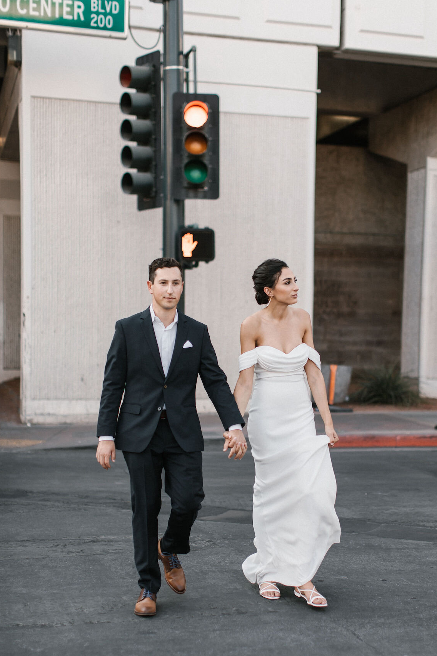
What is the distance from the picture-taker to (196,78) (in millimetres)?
10023

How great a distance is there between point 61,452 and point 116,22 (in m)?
5.42

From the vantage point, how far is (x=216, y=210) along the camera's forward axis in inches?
461

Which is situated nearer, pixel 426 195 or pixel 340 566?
pixel 340 566

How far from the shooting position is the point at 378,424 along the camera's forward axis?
10.9m

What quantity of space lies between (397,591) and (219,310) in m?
7.71

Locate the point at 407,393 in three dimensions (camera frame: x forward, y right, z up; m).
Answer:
(13.33, 3.38, -1.18)

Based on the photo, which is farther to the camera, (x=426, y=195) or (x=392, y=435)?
(x=426, y=195)

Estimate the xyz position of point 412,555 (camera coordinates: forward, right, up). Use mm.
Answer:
(5127, 1335, -1568)

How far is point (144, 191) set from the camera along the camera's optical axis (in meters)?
8.16

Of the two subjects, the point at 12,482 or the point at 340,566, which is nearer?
the point at 340,566

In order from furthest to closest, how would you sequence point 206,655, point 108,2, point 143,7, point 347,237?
point 347,237
point 143,7
point 108,2
point 206,655

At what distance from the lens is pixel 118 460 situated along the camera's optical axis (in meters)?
8.70

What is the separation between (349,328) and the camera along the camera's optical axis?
17467 millimetres

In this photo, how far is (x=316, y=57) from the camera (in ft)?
39.3

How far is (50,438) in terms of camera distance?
385 inches

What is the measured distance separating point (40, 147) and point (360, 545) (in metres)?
7.87

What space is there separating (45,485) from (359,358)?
37.7 ft

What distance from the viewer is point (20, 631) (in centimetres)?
377

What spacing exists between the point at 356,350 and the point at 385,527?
1187 centimetres

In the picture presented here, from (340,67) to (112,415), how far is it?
1136 cm

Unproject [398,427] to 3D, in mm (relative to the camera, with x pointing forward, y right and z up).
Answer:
(10632, 2575, -1421)

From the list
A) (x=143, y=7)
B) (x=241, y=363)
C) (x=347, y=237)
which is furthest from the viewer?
(x=347, y=237)
